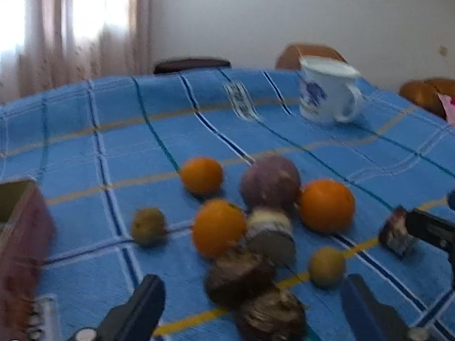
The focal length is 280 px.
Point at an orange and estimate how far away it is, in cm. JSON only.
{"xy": [327, 201], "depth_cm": 20.7}
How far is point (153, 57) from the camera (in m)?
2.22
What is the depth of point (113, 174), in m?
0.26
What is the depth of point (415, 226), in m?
0.17
